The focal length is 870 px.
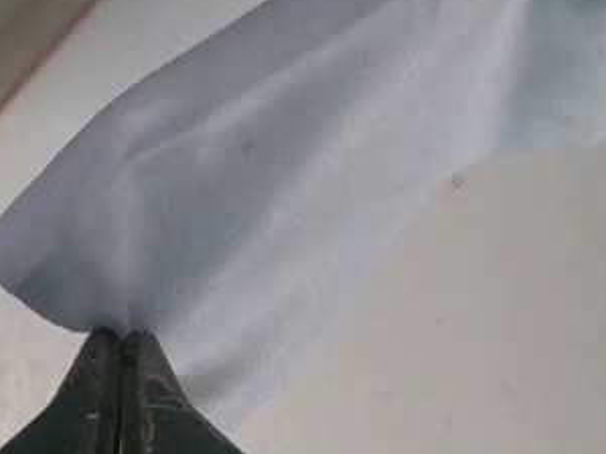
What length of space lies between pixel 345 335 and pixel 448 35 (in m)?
0.143

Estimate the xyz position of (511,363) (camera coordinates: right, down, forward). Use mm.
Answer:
(70, 48, 322)

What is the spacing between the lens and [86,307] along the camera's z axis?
0.139 m

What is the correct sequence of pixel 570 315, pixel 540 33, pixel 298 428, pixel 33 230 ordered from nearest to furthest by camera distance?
1. pixel 33 230
2. pixel 540 33
3. pixel 298 428
4. pixel 570 315

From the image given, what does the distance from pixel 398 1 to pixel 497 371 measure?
0.202 metres

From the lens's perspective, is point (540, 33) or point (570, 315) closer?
point (540, 33)

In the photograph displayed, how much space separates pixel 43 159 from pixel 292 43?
0.318 feet

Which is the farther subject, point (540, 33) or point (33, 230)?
point (540, 33)

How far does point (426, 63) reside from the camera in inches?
6.07

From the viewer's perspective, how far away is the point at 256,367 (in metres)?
0.168

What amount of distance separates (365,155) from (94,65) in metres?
0.089

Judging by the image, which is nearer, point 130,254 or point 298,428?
point 130,254

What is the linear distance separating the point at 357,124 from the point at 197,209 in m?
0.031

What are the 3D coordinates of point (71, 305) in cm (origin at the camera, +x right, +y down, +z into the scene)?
(-3.8, 1.3, 13.7)

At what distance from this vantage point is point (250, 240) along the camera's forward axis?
0.152 metres

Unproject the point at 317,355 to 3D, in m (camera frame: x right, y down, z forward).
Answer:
(0.003, 0.040, 0.277)

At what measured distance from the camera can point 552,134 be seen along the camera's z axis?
17.8 cm

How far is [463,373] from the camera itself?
31.1 centimetres

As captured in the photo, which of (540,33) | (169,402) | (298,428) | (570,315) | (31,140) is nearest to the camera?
(169,402)

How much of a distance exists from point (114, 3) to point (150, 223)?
0.308 ft

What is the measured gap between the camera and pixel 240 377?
167mm

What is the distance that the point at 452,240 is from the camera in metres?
0.291

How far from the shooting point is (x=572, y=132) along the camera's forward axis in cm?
17.9
